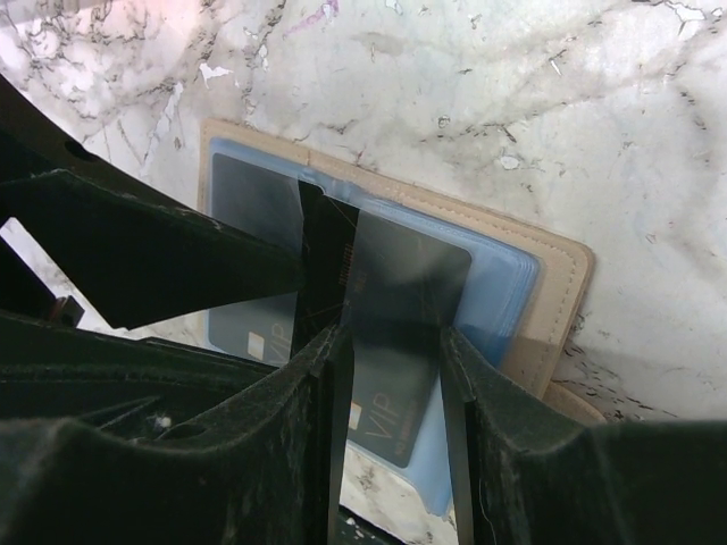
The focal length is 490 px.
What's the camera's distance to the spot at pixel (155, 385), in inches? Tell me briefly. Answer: Along the camera's viewing axis, the spot at pixel (155, 385) is 4.9 inches out.
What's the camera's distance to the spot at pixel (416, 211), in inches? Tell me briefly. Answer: Along the camera's viewing axis, the spot at pixel (416, 211) is 6.0 inches out.
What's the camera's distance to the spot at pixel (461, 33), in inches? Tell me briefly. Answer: Along the camera's viewing axis, the spot at pixel (461, 33) is 5.1 inches out.
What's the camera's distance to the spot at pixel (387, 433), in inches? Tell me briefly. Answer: Along the camera's viewing axis, the spot at pixel (387, 433) is 7.0 inches out.
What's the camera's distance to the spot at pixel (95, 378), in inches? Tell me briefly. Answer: Along the camera's viewing axis, the spot at pixel (95, 378) is 4.7 inches out.
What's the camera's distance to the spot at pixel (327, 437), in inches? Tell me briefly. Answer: Along the camera's viewing axis, the spot at pixel (327, 437) is 4.3 inches out.
